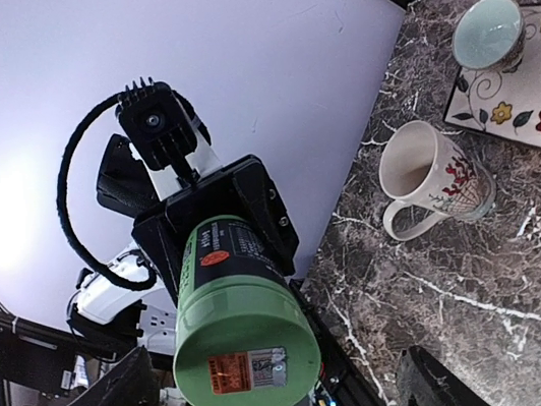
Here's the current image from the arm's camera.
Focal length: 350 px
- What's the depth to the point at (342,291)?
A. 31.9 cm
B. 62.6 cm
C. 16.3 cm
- B
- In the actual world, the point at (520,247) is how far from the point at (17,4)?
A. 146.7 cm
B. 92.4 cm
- B
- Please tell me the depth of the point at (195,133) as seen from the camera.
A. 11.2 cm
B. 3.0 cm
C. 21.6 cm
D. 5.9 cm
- C
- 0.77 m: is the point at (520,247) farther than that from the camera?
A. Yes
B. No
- B
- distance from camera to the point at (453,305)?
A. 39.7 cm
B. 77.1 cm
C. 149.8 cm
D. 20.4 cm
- A
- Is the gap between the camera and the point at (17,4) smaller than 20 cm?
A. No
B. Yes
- A
